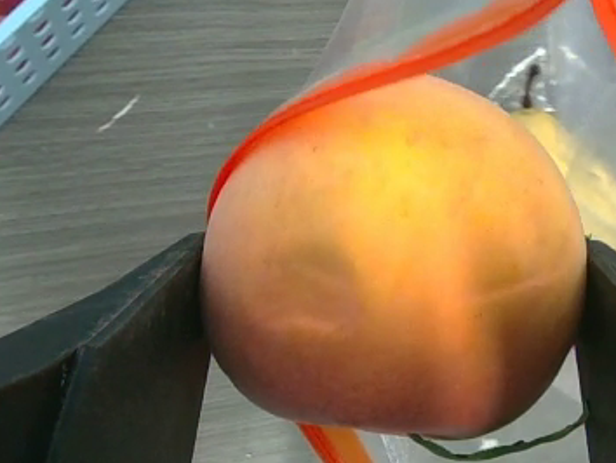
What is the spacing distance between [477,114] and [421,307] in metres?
0.037

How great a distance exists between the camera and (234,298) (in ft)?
0.388

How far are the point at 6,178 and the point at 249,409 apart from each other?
0.493 ft

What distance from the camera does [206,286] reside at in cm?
12.7

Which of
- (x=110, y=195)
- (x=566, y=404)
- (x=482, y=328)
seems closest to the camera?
(x=482, y=328)

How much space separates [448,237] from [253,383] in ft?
0.136

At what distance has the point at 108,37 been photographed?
0.335 metres

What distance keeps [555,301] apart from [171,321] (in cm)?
6.5

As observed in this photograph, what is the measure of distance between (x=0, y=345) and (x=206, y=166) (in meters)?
0.245

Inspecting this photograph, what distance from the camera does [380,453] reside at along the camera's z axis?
33.2cm

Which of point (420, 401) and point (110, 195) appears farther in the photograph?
point (110, 195)

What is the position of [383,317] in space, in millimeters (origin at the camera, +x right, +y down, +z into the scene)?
(12, 13, 108)

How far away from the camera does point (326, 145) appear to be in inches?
4.60

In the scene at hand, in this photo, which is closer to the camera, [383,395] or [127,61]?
[383,395]

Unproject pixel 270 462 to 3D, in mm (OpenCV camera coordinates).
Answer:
(-16, 104, 324)

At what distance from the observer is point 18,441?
77 mm

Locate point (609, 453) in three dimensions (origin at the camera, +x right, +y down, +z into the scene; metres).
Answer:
(0.051, 0.038, 0.113)

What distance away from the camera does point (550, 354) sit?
0.372 feet

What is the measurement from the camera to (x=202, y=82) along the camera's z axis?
340 millimetres

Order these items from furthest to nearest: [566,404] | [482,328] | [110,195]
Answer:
[566,404], [110,195], [482,328]

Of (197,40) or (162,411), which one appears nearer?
(162,411)

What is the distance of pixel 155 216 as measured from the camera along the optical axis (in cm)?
32.9

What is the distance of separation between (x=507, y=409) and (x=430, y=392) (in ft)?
0.046
